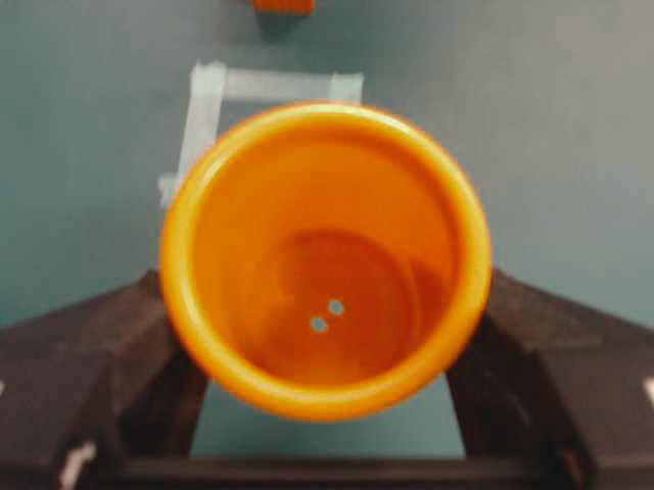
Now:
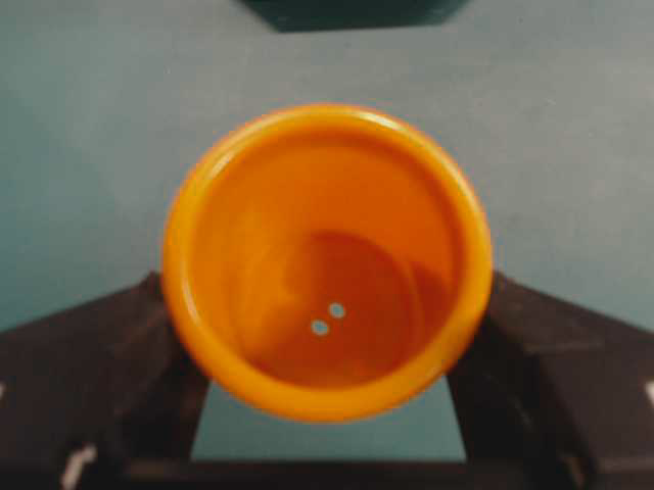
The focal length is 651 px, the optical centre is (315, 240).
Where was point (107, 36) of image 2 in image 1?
out of view
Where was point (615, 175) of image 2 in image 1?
out of view
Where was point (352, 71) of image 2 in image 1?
out of view
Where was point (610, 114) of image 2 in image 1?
out of view
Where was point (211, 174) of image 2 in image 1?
moved
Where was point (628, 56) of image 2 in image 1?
out of view
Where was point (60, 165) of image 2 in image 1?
out of view
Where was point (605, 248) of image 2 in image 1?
out of view
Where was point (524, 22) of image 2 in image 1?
out of view
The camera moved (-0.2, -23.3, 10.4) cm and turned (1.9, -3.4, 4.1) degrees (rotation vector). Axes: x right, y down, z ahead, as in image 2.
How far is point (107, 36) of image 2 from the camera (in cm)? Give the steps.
Match in image 1: out of view, so can't triangulate
Depth by eye ~ 23.8 cm
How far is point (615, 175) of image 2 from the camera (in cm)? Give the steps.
Match in image 1: out of view, so can't triangulate
Depth by eye ~ 21.2 cm
